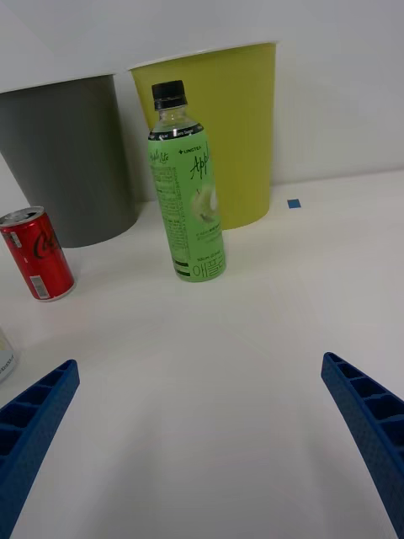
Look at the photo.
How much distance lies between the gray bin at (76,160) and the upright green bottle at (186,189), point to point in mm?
221

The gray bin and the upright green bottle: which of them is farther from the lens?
gray bin

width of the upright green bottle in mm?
62

